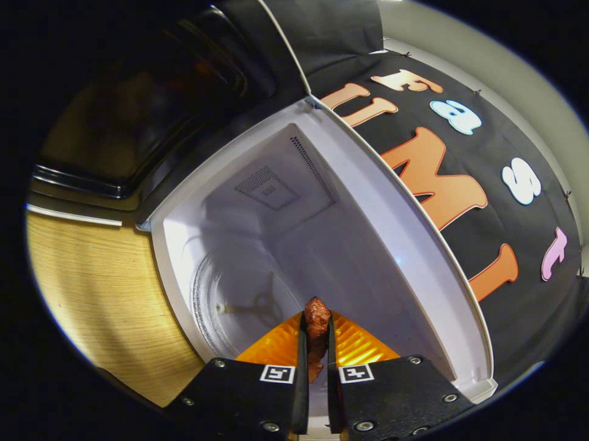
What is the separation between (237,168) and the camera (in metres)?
0.167

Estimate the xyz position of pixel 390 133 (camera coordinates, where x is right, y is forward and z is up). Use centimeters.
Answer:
(33.9, 59.2, 36.7)

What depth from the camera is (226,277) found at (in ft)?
0.672

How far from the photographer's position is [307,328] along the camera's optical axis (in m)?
0.108

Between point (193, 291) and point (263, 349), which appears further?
point (193, 291)

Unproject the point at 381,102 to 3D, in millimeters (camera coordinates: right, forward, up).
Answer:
(325, 587, 534)

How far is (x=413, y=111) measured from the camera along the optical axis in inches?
21.82

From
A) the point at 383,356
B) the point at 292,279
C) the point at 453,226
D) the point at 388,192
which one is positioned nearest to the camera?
the point at 383,356

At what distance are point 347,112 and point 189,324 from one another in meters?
0.819

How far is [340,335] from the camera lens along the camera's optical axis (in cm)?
9.5

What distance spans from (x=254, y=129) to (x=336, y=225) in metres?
0.246

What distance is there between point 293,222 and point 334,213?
0.077 meters

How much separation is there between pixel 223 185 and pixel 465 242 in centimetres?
68.3

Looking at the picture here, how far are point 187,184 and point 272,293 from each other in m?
0.189

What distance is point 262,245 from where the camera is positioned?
33.1cm

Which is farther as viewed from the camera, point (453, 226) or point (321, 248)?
point (453, 226)

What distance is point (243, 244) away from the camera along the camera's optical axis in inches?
10.89

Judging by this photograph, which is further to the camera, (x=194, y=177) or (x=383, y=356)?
(x=194, y=177)

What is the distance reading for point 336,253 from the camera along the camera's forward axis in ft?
1.084

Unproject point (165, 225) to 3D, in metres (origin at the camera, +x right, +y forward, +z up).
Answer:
(-0.128, 0.165, -0.004)

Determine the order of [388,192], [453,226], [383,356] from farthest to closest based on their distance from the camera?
[453,226] → [388,192] → [383,356]

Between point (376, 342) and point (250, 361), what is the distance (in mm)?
68

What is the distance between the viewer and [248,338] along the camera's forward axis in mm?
162
